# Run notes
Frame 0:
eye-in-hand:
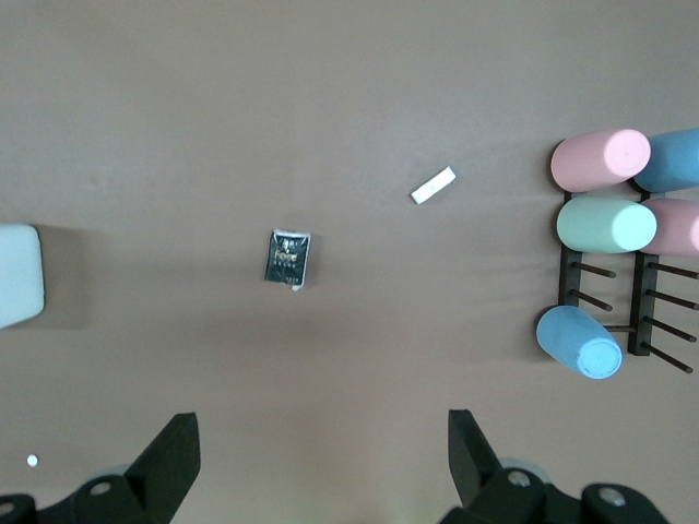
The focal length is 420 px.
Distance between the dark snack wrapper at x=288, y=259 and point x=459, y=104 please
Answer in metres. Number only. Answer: 0.323
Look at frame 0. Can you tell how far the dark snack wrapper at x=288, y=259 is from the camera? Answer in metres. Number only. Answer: 0.599
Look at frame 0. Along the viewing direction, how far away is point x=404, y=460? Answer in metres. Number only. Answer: 0.679
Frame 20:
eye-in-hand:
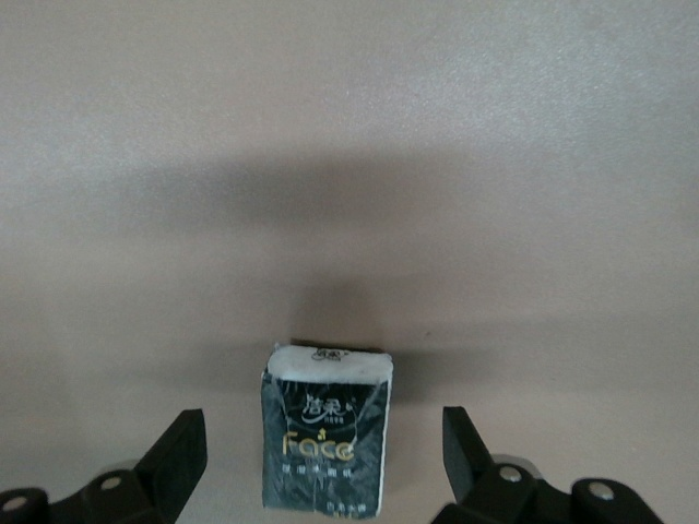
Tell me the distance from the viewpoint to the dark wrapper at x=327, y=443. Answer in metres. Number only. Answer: 0.180
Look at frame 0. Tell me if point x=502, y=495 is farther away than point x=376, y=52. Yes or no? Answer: No.
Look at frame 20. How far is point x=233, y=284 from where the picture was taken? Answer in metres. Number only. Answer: 0.193
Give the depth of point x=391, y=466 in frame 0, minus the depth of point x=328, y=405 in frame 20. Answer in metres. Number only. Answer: 0.506
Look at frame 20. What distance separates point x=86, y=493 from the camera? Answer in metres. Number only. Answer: 0.101
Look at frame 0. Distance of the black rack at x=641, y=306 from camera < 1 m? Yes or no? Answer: Yes.
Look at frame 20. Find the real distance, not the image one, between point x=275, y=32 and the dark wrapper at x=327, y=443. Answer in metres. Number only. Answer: 0.168
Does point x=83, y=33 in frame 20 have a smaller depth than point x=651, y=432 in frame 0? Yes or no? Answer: Yes.
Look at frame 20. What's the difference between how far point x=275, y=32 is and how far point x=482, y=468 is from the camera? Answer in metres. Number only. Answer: 0.048
